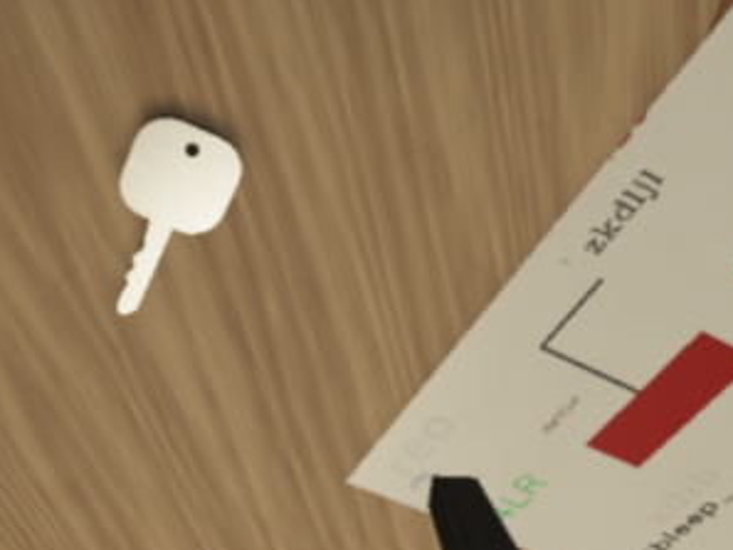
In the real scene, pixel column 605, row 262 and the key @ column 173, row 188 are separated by 121 mm, point to point.
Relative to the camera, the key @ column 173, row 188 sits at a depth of 175 mm.
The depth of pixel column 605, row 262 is 210 mm.
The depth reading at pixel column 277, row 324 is 205 mm.
